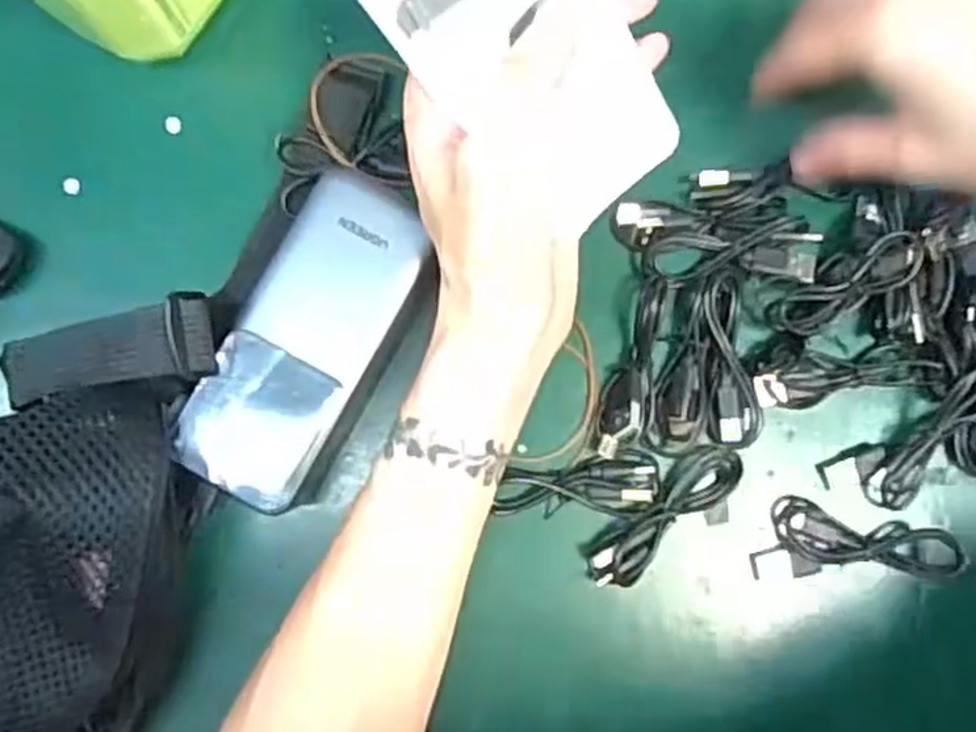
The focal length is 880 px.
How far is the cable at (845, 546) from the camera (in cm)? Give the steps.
Edges: (771, 523), (965, 568)
Physical span ~ 8.4 cm
Apparent span = sqrt((965 - 771)**2 + (568 - 523)**2) = 199 px
Depth = focal length * physical span / apparent span = 880 * 8.4 / 199 = 37.1 cm
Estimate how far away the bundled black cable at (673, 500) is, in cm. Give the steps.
Edges: (590, 580), (736, 450)
Physical span ~ 8.2 cm
Apparent span = sqrt((736 - 590)**2 + (580 - 450)**2) = 195 px
Depth = focal length * physical span / apparent span = 880 * 8.2 / 195 = 37.0 cm
